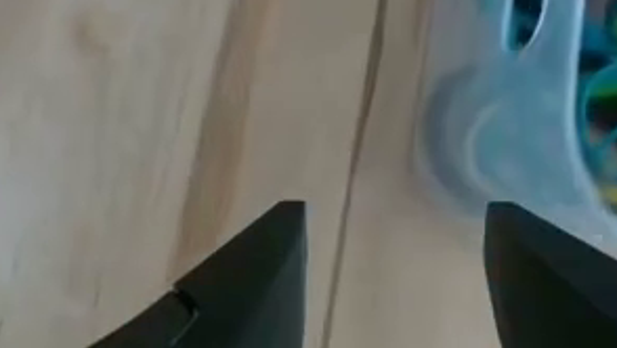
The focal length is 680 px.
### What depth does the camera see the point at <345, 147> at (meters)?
0.197 meters.

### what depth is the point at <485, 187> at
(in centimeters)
17.9 centimeters.

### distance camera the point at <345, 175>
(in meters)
0.196 meters.

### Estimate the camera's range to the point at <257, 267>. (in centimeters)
8.0 centimeters.

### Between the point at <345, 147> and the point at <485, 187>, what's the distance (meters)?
0.042 meters.

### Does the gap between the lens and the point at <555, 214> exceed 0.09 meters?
Yes.

